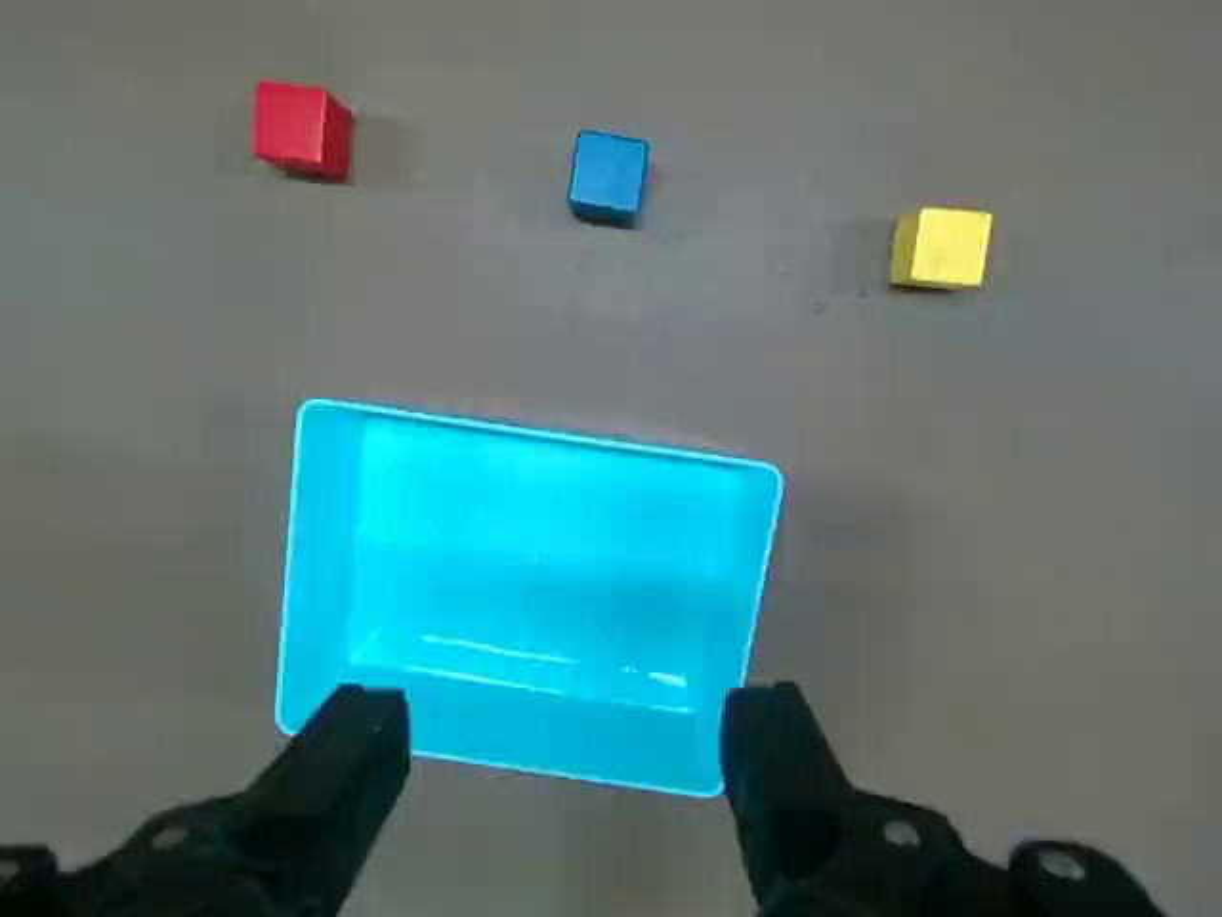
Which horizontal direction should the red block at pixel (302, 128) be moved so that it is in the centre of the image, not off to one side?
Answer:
right
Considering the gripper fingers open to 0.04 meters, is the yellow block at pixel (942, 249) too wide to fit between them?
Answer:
yes
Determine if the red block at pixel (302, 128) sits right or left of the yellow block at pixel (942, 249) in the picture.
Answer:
left
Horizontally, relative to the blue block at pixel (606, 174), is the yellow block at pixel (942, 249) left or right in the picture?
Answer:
right
